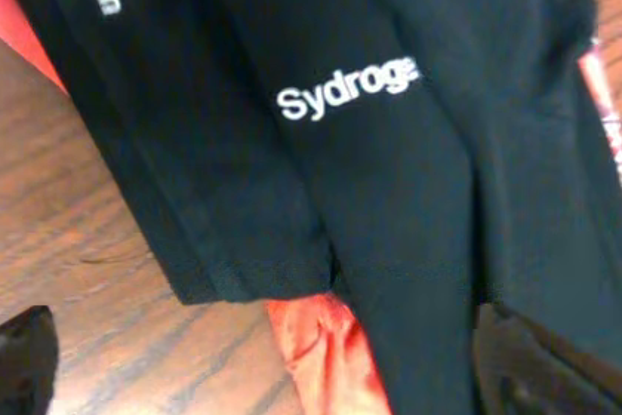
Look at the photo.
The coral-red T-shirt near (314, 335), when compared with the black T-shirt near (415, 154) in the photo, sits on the left.
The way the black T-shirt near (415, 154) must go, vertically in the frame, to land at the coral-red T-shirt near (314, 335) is down.
